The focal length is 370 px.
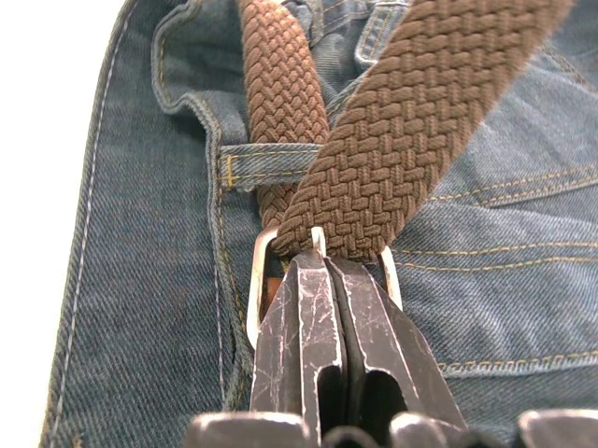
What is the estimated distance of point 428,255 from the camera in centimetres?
11.9

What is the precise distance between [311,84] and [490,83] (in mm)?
63

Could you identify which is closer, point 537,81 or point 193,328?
point 193,328

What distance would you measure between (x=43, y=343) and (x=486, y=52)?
0.129 meters

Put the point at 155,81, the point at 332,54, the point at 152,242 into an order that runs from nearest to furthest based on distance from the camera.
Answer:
the point at 152,242 → the point at 155,81 → the point at 332,54

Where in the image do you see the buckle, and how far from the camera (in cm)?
(258,278), 10.0 cm

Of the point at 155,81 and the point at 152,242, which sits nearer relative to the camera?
the point at 152,242

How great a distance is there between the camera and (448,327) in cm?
10.7

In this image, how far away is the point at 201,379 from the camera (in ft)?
0.300

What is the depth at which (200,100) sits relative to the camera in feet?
0.386

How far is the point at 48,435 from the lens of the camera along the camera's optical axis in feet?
0.264

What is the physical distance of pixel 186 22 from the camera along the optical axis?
5.01 inches

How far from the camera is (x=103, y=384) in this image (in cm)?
8.7

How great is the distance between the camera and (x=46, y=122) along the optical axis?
13.9 cm

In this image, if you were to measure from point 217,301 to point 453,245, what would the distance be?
7.9cm

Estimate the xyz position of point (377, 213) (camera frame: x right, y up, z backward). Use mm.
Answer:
(19, 3, -90)

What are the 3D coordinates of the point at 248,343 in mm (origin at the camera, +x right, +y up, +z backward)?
(-13, -31, -94)

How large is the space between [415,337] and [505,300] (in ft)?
0.231
